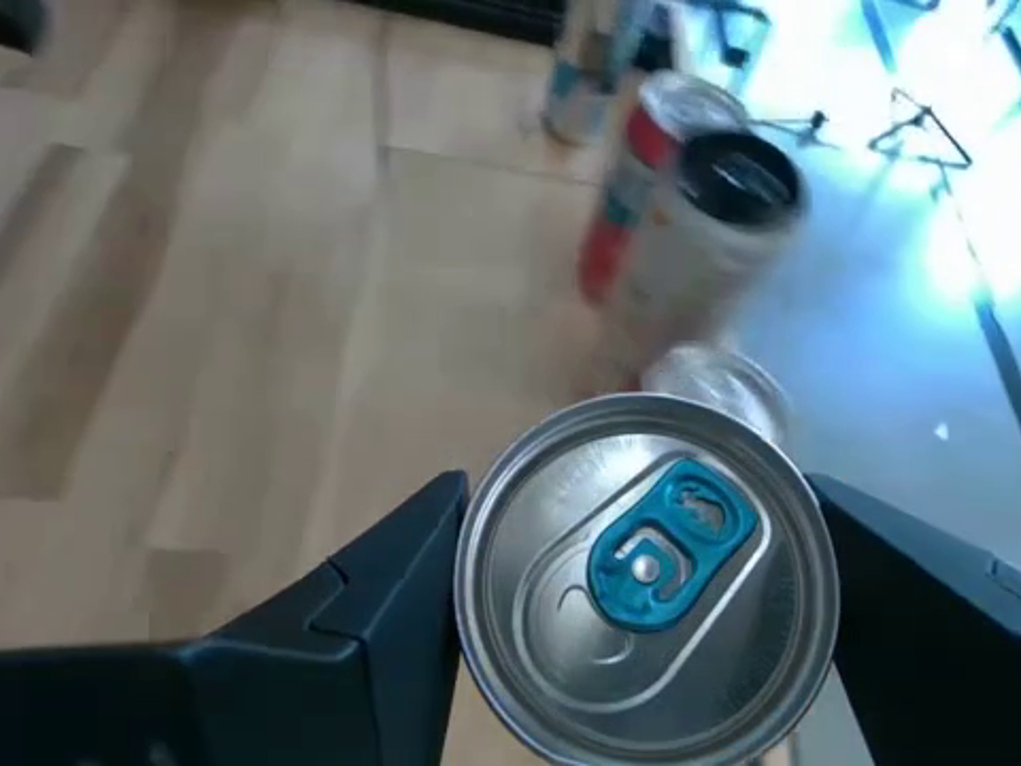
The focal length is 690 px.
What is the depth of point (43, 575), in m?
0.31
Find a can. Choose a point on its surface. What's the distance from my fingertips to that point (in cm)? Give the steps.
Where the fingertips would meet: at (652, 503), depth ≈ 10.9 cm
Can: at (705, 373), depth ≈ 24.5 cm
Forward = object depth − fingertip depth = 24.5 − 10.9 = 13.6 cm
Right of the fingertips ≈ 3.2 cm
Down from the fingertips ≈ -2.3 cm
Distance = √(forward² + right² + down²) = √(13.6² + 3.2² + (-2.3)²) = 14.2 cm
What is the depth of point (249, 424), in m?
0.37
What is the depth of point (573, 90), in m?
0.51
